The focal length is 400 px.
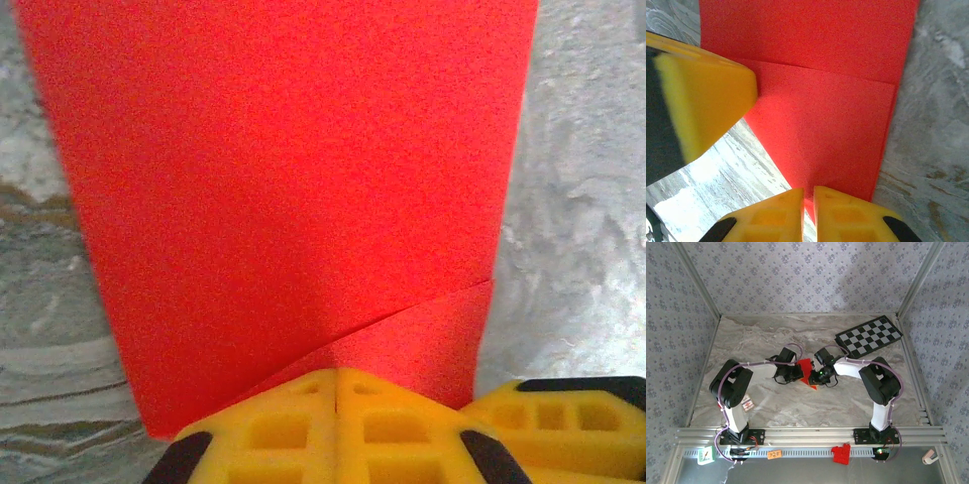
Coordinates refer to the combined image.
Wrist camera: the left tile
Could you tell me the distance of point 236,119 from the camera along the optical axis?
0.210 ft

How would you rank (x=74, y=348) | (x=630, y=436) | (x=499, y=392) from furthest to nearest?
1. (x=499, y=392)
2. (x=630, y=436)
3. (x=74, y=348)

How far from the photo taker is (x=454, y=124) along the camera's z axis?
0.093 meters

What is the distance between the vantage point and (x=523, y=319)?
14.7 cm

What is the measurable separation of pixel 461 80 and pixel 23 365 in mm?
99

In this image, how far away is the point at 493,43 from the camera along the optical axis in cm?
9.2

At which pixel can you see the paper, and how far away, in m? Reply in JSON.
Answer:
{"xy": [293, 171], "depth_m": 0.072}

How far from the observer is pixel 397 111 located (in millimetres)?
82

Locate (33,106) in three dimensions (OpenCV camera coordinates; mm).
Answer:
(-38, -18, 51)

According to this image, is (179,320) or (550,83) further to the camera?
(550,83)

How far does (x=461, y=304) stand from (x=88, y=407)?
0.096 m

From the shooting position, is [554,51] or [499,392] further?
[499,392]

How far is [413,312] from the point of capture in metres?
0.105

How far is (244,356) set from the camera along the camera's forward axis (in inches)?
3.08

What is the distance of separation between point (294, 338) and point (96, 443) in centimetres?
4.0

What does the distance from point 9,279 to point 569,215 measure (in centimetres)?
16.0

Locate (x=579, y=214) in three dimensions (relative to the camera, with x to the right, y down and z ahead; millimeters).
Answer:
(94, -11, 147)

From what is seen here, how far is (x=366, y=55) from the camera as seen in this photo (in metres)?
0.074
